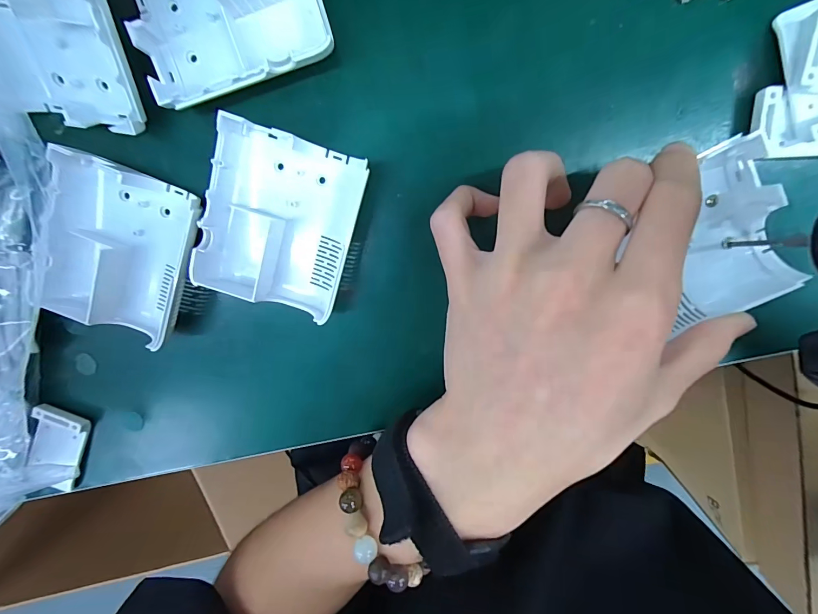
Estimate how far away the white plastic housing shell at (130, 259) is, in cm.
17.9
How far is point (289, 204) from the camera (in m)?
0.163
